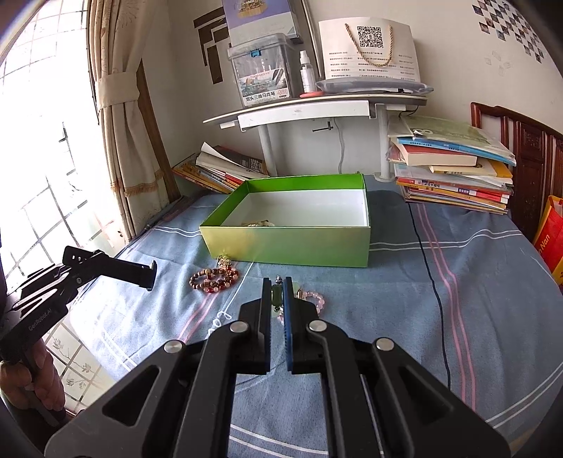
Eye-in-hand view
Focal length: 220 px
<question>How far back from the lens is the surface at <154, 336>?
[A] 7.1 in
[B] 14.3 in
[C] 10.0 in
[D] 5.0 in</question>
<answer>C</answer>
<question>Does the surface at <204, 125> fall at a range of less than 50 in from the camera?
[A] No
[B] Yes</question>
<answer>B</answer>
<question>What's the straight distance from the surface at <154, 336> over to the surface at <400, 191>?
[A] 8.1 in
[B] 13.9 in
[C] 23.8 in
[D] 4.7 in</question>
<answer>C</answer>
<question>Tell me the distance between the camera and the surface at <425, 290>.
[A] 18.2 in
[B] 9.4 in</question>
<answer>B</answer>
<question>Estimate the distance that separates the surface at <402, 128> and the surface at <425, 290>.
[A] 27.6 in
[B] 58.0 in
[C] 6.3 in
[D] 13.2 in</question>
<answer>D</answer>
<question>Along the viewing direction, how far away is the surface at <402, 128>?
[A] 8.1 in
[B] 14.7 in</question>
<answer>B</answer>
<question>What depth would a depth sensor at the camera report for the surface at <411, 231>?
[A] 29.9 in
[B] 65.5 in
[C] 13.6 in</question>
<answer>C</answer>
